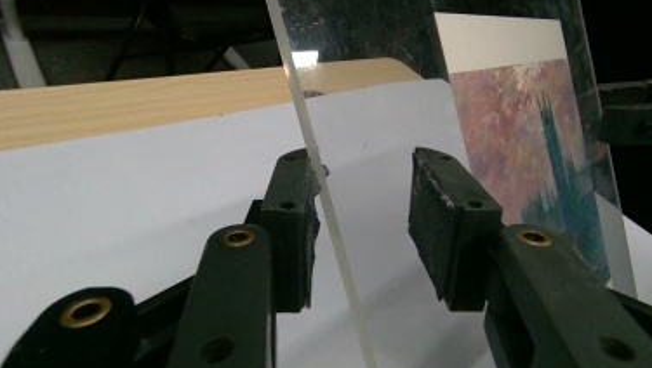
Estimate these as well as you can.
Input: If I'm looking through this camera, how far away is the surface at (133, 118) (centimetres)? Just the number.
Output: 35.9
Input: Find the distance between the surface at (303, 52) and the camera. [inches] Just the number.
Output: 4.0
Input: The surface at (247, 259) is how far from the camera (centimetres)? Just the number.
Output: 6.8
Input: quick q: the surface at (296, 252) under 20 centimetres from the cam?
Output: Yes
